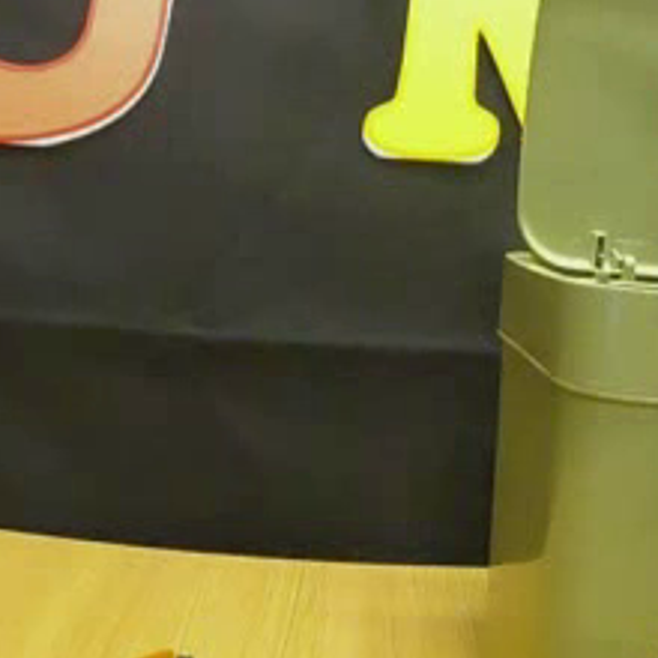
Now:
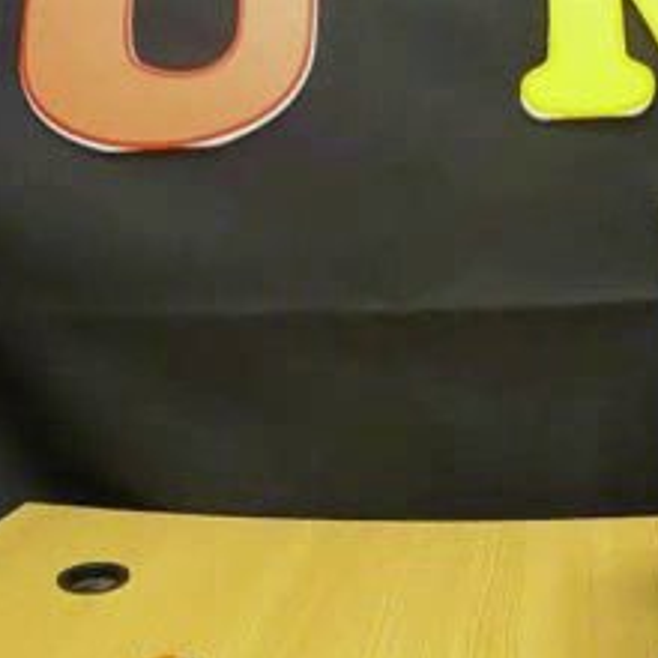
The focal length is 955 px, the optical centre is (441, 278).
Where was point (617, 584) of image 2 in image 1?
[421, 630]
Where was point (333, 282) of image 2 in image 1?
[144, 300]
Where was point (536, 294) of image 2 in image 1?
[350, 331]
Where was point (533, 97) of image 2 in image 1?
[375, 133]
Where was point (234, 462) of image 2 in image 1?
[24, 477]
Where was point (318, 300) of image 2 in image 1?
[126, 317]
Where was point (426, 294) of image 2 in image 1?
[237, 321]
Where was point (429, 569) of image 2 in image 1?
[219, 605]
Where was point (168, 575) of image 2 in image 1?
out of view
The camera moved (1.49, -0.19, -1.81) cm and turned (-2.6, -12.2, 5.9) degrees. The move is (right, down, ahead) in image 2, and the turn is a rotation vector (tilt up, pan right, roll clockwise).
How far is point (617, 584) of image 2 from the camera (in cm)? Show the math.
Match in image 1: (421, 630)
Lens distortion: too large to triangulate
Depth ≈ 62.2 cm
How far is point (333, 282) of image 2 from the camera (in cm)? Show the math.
Match in image 1: (144, 300)
Lens distortion: too large to triangulate
Depth ≈ 81.2 cm
